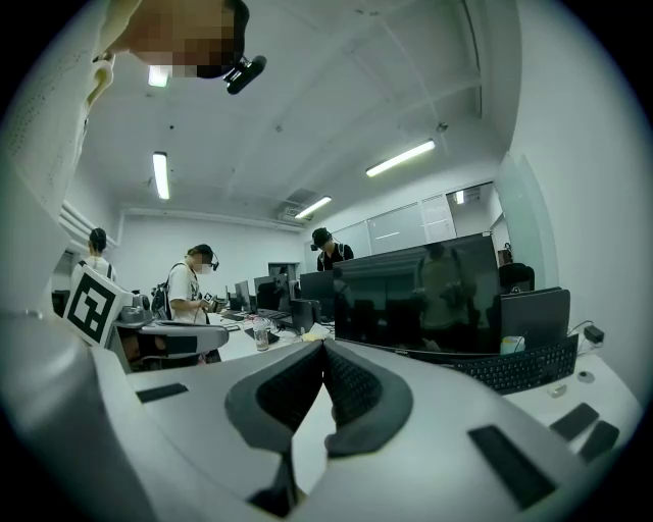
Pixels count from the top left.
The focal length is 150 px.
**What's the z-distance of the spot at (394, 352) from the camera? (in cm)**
Somewhere near 47.4 cm.

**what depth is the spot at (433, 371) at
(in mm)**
I'd estimate 57 mm.

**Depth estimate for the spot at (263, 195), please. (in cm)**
About 350.7 cm from the camera.

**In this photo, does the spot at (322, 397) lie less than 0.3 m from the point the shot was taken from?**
No

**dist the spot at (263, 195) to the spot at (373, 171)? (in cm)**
Roughly 264.0 cm in a straight line.

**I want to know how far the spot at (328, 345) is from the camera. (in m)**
Looks like 0.100 m.

